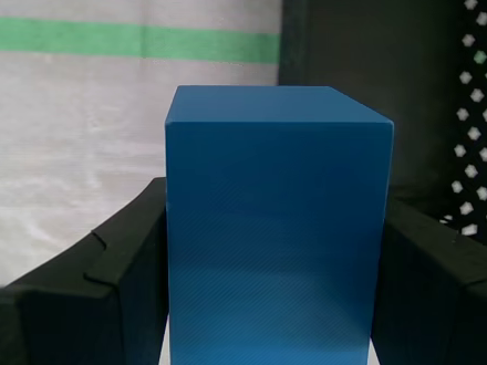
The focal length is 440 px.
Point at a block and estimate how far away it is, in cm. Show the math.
Position in the image: (278, 170)
Edge pixels: (167, 236), (380, 236)
Span in the image = 380 - 167 = 213 px
True span ≈ 3.9 cm
Depth = focal length * true span / span in the image = 440 * 3.9 / 213 = 8.1 cm
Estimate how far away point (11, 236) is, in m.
0.252
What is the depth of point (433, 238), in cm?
7.1
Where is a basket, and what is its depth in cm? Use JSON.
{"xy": [411, 2], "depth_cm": 28.3}
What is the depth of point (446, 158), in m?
0.291
